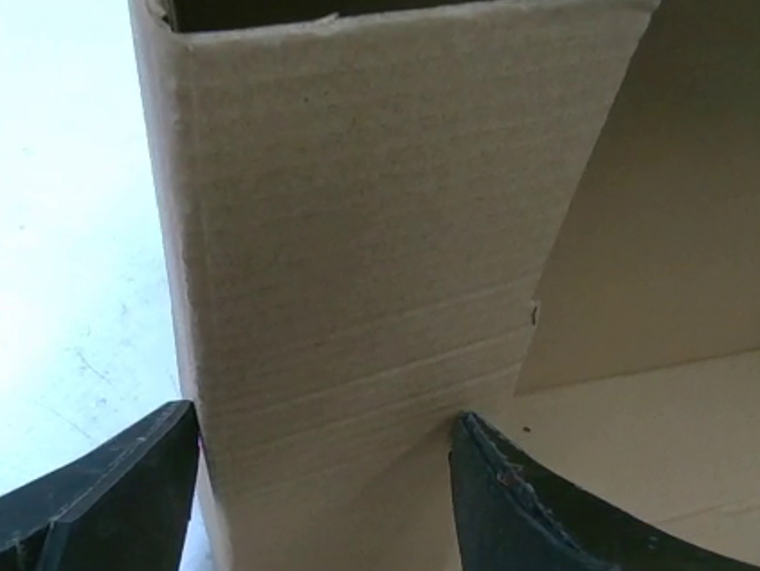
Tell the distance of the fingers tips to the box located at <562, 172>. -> 7.4 cm
